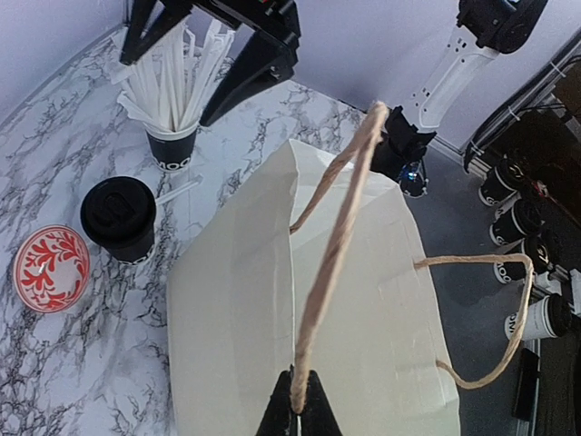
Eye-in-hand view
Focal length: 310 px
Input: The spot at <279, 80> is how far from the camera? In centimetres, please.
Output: 21.4 cm
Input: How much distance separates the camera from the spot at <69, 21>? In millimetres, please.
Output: 455 mm
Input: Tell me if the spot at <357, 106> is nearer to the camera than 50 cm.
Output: no
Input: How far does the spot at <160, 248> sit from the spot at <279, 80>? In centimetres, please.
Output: 30.1 cm
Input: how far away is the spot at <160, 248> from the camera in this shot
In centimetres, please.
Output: 40.7 cm
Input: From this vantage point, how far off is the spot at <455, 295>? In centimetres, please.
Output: 52.9 cm
